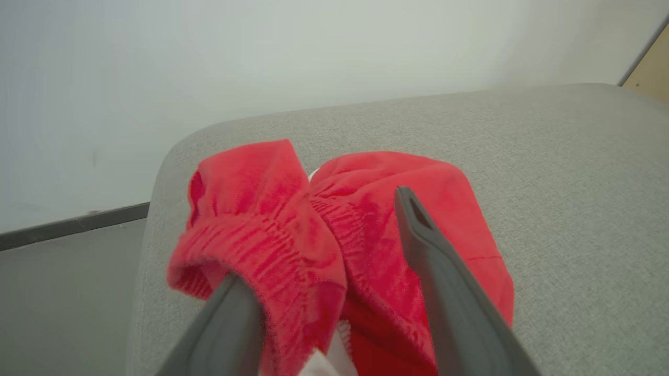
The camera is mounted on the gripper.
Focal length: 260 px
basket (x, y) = not in the image
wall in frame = yes
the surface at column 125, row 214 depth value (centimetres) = 64
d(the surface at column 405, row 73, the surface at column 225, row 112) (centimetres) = 46
